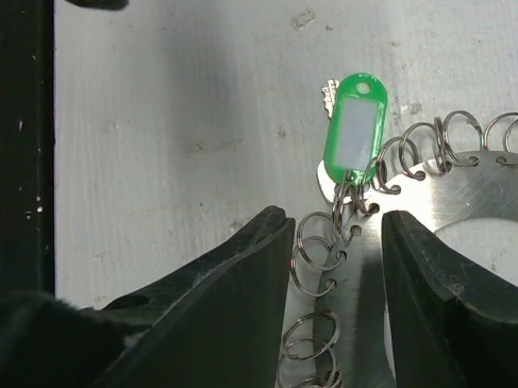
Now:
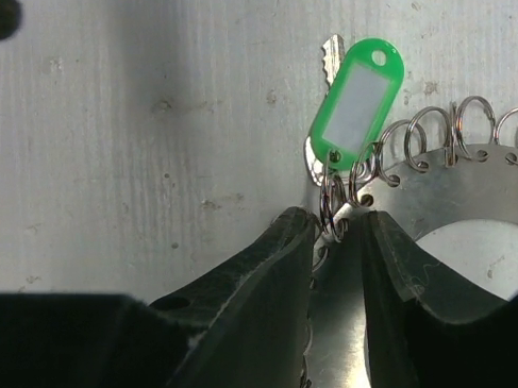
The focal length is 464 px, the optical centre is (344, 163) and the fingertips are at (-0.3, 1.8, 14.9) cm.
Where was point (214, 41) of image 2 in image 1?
[232, 93]
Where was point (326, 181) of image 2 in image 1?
[336, 195]
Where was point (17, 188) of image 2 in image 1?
[87, 225]
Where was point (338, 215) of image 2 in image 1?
[350, 222]
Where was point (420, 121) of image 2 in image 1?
[410, 136]
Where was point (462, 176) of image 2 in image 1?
[457, 181]
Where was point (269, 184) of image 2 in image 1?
[286, 203]
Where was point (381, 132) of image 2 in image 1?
[378, 150]
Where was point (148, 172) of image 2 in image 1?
[186, 203]
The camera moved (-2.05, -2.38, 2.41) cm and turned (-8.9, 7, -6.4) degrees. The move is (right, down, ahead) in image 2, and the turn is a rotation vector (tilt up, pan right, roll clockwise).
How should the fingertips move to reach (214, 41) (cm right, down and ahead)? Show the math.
Match in image 1: (232, 93)
Lens distortion: small
With the camera's turn undone = (232, 93) rotated by (8.9, -7, 6.4) degrees = (178, -4)
Parallax in y = -4 - 41 = -45 px
Pixels from centre = -4 - 163 = -167 px
Depth = (focal length * move down - pixels from centre * move ahead) / parallax = (464 * (-2.38) - (-167) * 2.41) / (-45) = (-1104.32 - (-402.47)) / (-45) = -701.85 / (-45) = 15.6 cm
Right of the camera = (x - centre x) * depth / focal length = (214 - 344) * 15.6 / 464 = -4.4 cm
Down from the camera = (y - centre y) * depth / focal length = (41 - 163) * 15.6 / 464 = -4.1 cm
From the fingertips = (right, down, depth) - fingertips = (-4.4, -4.1, 15.6) - (-0.3, 1.8, 14.9) = (-4.1, -5.9, 0.7) cm
Would the fingertips close on that exact spot? no
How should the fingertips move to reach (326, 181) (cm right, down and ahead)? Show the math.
Match in image 1: (336, 195)
Lens distortion: small
With the camera's turn undone = (336, 195) rotated by (8.9, -7, 6.4) degrees = (279, 118)
Parallax in y = 118 - 181 = -63 px
Pixels from centre = 118 - 163 = -45 px
Depth = (focal length * move down - pixels from centre * move ahead) / parallax = (464 * (-2.38) - (-45) * 2.41) / (-63) = (-1104.32 - (-108.45)) / (-63) = -995.87 / (-63) = 15.8 cm
Right of the camera = (x - centre x) * depth / focal length = (326 - 344) * 15.8 / 464 = -0.6 cm
Down from the camera = (y - centre y) * depth / focal length = (181 - 163) * 15.8 / 464 = 0.6 cm
From the fingertips = (right, down, depth) - fingertips = (-0.6, 0.6, 15.8) - (-0.3, 1.8, 14.9) = (-0.3, -1.2, 0.9) cm
Would the fingertips close on that exact spot? maybe
